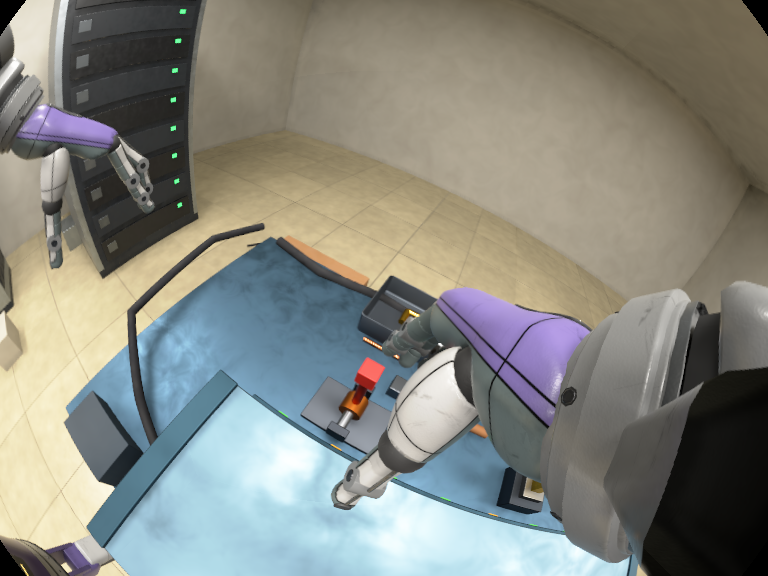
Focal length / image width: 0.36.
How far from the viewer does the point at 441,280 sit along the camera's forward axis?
2.360 metres

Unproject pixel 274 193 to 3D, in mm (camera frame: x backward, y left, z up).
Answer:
(-2695, 1175, 1014)

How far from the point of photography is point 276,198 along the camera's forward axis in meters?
2.630

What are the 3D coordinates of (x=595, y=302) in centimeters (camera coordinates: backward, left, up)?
(-304.3, -291.9, -20.0)

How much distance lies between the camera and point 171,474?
179mm

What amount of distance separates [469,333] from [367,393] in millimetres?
433

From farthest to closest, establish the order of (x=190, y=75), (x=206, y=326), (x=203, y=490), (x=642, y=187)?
(x=642, y=187) > (x=190, y=75) > (x=206, y=326) > (x=203, y=490)

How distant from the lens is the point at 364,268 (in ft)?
7.204

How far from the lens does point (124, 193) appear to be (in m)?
1.240

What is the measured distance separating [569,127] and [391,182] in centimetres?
271.5

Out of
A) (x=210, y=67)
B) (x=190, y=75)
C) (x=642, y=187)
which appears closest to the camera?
(x=190, y=75)

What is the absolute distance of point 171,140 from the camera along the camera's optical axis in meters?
1.385

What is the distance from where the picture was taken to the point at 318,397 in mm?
483

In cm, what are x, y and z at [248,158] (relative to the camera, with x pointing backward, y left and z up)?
(-324.1, 188.3, 179.9)

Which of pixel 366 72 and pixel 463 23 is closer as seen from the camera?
pixel 463 23

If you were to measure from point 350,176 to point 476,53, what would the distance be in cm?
257.3

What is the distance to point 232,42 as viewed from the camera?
2362 millimetres

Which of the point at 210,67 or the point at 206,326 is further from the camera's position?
the point at 210,67

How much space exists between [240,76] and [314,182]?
7.680ft

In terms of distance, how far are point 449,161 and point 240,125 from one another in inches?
134.98

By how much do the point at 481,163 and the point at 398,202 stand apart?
5.055 feet

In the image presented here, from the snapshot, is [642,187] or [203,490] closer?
[203,490]

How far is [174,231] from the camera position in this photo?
73.96 inches
